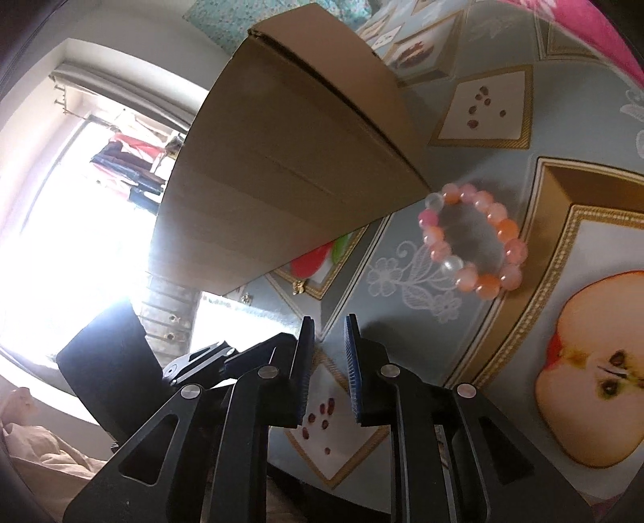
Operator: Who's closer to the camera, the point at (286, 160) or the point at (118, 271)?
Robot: the point at (286, 160)
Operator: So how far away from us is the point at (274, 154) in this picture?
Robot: 11cm
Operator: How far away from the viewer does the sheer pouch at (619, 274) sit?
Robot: can't see any sheer pouch
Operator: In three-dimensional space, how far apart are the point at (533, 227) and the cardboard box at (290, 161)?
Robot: 12cm
